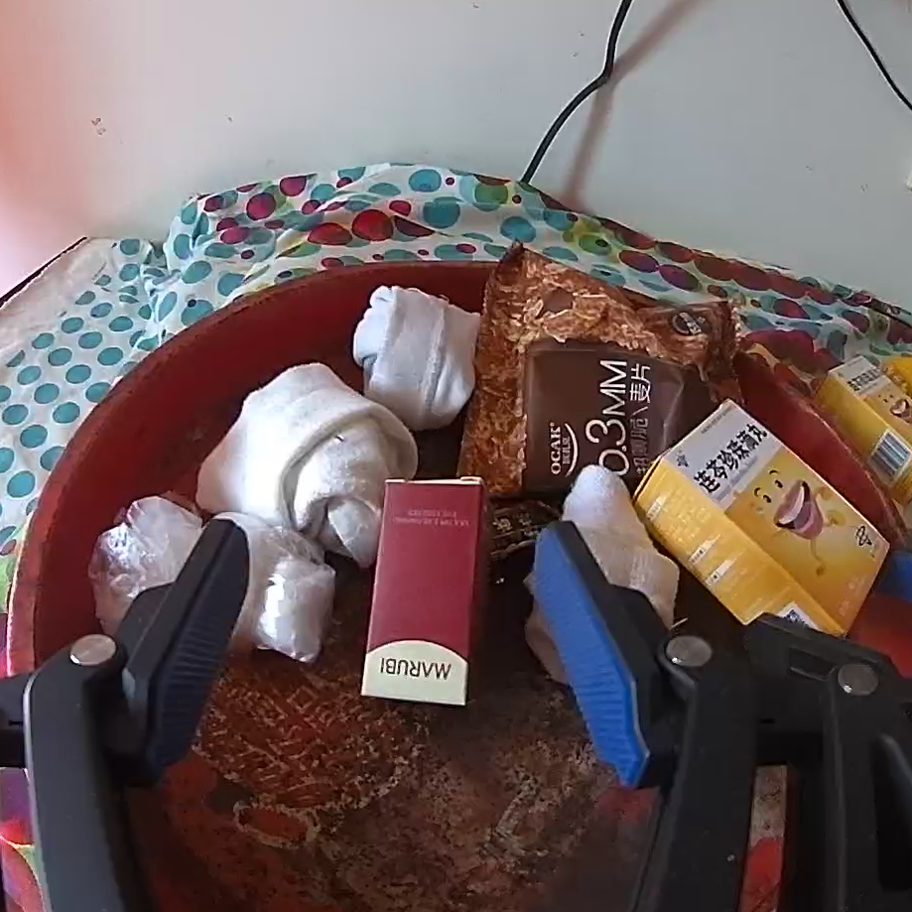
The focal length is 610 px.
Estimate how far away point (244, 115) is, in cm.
50.3
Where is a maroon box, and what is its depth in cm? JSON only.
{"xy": [426, 589], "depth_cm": 15.6}
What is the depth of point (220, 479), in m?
0.20
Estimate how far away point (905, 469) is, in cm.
22.9
